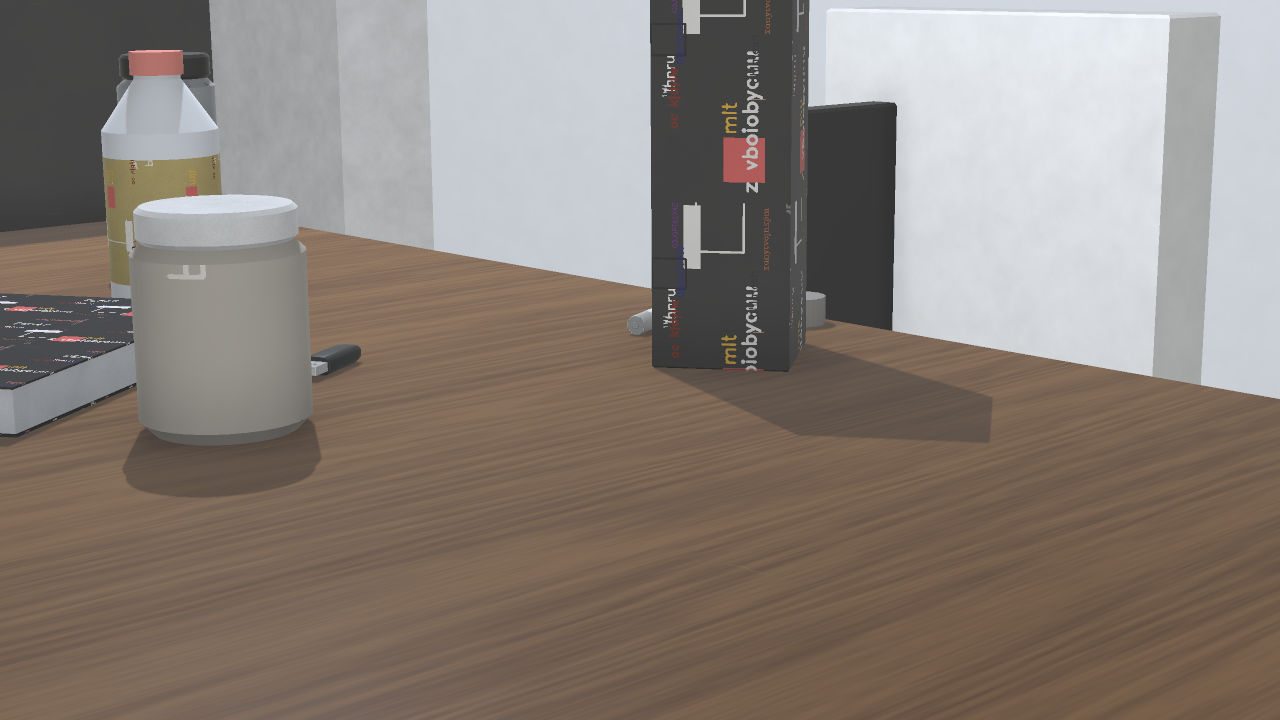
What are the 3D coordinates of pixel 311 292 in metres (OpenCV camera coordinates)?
(-0.197, -0.041, 1.148)

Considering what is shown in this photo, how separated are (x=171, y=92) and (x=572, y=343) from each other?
0.284m

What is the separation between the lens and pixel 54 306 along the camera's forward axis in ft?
3.233

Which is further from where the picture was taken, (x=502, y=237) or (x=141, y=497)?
(x=502, y=237)

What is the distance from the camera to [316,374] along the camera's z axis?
906 millimetres

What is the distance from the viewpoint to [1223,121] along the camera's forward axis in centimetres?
410.1

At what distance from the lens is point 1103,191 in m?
2.296

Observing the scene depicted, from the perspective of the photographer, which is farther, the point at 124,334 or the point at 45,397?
the point at 124,334

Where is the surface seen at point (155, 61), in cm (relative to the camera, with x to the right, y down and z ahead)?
(-27.2, -16.8, 107.5)

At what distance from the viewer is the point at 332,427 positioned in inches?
32.18

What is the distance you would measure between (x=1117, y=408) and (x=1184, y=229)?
1.519 m

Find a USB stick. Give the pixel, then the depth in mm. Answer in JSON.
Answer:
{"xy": [334, 358], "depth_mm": 921}

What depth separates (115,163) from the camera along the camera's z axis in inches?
42.32

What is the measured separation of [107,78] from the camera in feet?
4.765

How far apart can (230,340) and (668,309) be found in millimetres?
234

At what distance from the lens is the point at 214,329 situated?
77.2cm

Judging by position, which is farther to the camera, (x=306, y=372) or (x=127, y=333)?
(x=127, y=333)

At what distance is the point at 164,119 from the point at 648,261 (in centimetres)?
356.1
